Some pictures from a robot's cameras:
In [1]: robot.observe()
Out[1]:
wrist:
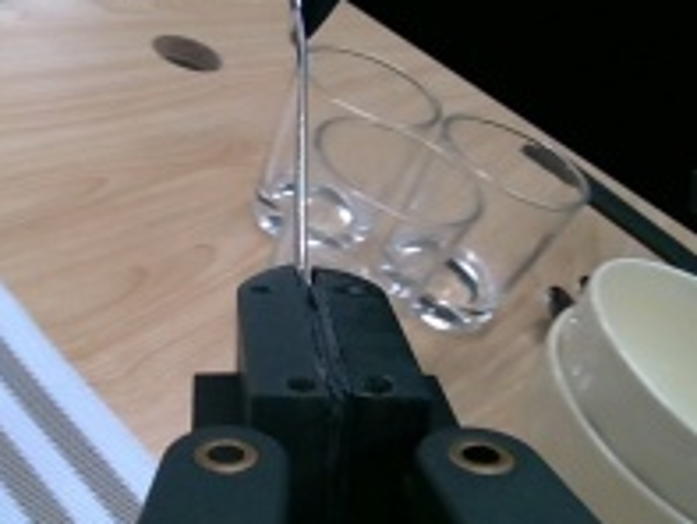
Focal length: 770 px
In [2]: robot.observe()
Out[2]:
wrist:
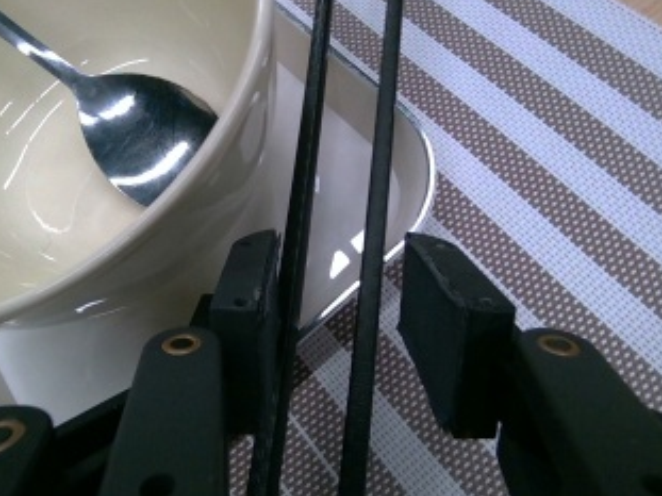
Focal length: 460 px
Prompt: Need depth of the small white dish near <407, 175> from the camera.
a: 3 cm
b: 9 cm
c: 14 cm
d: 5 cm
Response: c

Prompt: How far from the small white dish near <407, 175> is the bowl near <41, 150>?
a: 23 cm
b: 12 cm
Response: b

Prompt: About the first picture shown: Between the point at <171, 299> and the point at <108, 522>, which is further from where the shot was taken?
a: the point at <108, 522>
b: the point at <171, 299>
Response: b

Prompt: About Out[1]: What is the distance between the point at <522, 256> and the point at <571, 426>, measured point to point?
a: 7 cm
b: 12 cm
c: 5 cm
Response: b

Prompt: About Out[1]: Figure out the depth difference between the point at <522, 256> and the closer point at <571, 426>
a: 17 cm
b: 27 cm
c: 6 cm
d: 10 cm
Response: d

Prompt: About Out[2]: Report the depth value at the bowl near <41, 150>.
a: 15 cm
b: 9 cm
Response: a

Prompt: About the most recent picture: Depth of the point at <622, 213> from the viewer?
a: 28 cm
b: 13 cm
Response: b

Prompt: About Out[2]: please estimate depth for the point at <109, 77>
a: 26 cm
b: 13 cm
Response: b

